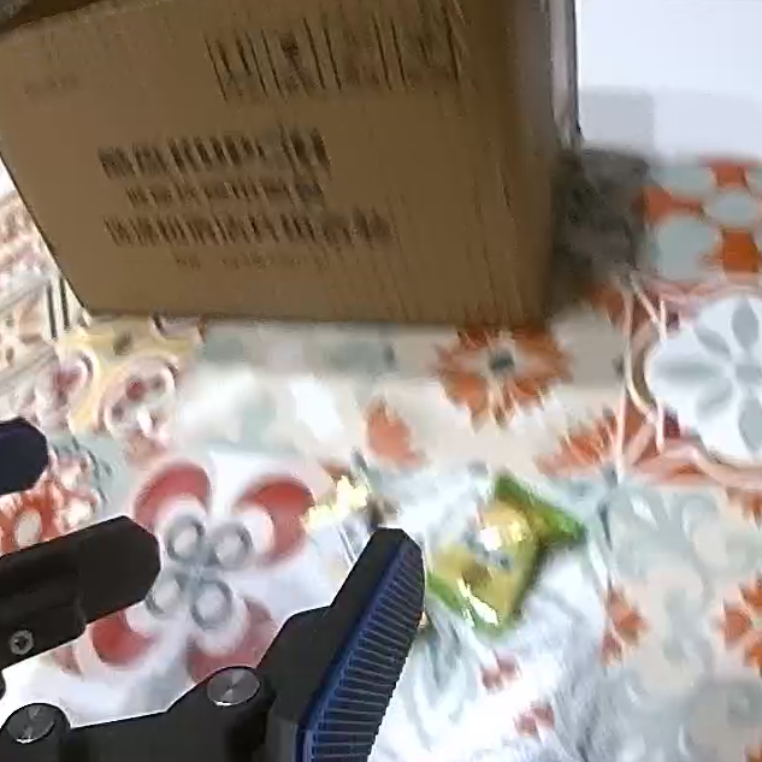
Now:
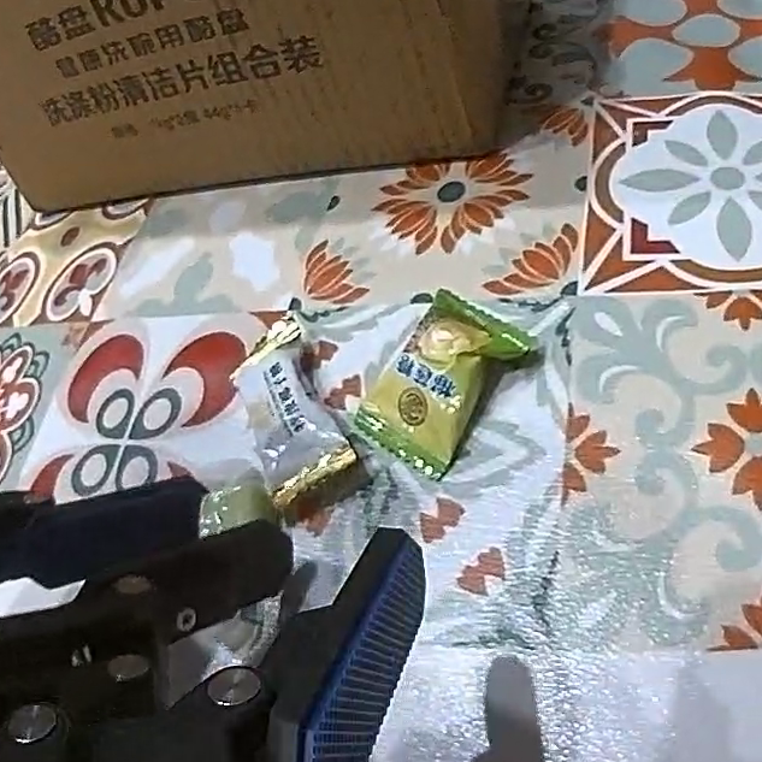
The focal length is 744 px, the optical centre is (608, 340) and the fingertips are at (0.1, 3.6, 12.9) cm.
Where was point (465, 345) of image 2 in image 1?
[522, 526]
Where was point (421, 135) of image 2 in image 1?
[476, 306]
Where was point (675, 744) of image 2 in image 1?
out of view
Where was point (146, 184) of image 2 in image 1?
[200, 305]
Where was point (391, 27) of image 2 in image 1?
[462, 217]
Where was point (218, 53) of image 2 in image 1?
[292, 214]
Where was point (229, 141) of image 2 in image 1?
[291, 286]
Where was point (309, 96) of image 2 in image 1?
[376, 264]
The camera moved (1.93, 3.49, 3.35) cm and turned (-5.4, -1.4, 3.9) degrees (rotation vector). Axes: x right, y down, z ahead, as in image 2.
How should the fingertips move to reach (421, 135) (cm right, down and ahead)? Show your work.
Match in image 1: (476, 306)
Lens distortion: too large to triangulate
Depth ≈ 24.0 cm
Right of the camera ≈ -6.3 cm
Down from the camera ≈ -7.0 cm
From the fingertips = (right, down, depth) - fingertips = (-6.3, -7.0, 24.0) - (0.1, 3.6, 12.9) = (-6.4, -10.6, 11.1) cm
Is that point where the fingertips would close? no
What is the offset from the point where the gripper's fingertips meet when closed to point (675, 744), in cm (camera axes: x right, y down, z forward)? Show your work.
Match in image 1: out of view, so can't triangulate
Depth ≈ 13.4 cm
Right of the camera ≈ 1.4 cm
Down from the camera ≈ 8.2 cm
From the fingertips = (right, down, depth) - fingertips = (1.4, 8.2, 13.4) - (0.1, 3.6, 12.9) = (1.3, 4.6, 0.5) cm
Is that point where the fingertips would close? no
